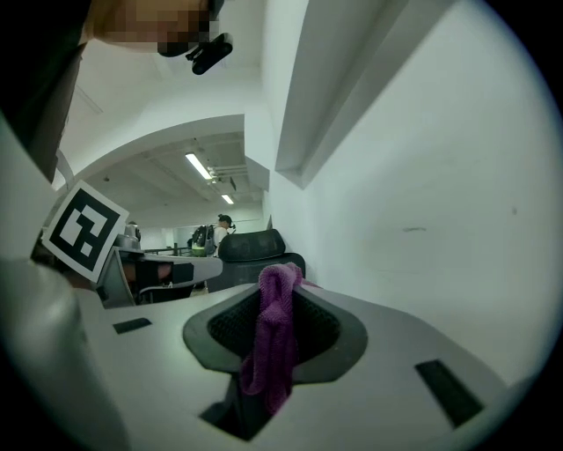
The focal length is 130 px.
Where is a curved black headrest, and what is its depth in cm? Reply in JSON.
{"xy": [259, 245], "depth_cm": 77.2}
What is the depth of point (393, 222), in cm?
25.1
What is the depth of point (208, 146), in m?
2.782
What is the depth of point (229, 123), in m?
1.104
